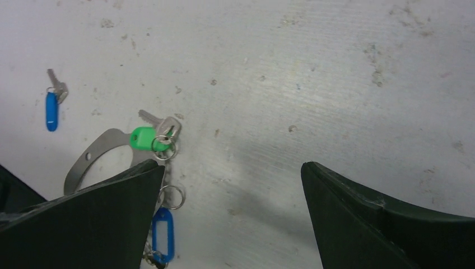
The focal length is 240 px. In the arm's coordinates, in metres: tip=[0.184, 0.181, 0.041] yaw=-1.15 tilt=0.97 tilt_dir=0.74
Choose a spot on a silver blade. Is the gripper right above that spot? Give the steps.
Silver blade: at (147, 117)
Where the gripper would land: (255, 158)
Offset right in the picture: about -0.112 m
Offset up in the picture: about 0.037 m
Picture right, in the arm's axes = (cos(yaw), sin(yaw)) = (cos(-1.15), sin(-1.15)) = (0.408, -0.913)
Picture up, in the arm's axes = (-sin(yaw), cos(yaw)) = (0.913, 0.408)
Move = offset right * picture right + offset up * picture up = -0.112 * (0.408, -0.913) + 0.037 * (0.913, 0.408) = (-0.012, 0.117) m
New position = tip + move = (0.184, 0.181) + (-0.012, 0.117) = (0.172, 0.298) m
Distance to move = sqrt((-0.012)^2 + 0.117^2) = 0.118 m
Lined up (within 0.02 m)? 0.118 >= 0.02, so no
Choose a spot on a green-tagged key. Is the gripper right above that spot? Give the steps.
Green-tagged key: at (142, 135)
Where the gripper would land: (255, 158)
Offset right in the picture: about -0.112 m
Offset up in the picture: about 0.018 m
Picture right, in the arm's axes = (cos(yaw), sin(yaw)) = (cos(-1.15), sin(-1.15)) = (0.408, -0.913)
Picture up, in the arm's axes = (-sin(yaw), cos(yaw)) = (0.913, 0.408)
Move = offset right * picture right + offset up * picture up = -0.112 * (0.408, -0.913) + 0.018 * (0.913, 0.408) = (-0.029, 0.110) m
New position = tip + move = (0.184, 0.181) + (-0.029, 0.110) = (0.155, 0.291) m
Distance to move = sqrt((-0.029)^2 + 0.110^2) = 0.114 m
Lined up (within 0.02 m)? 0.114 >= 0.02, so no
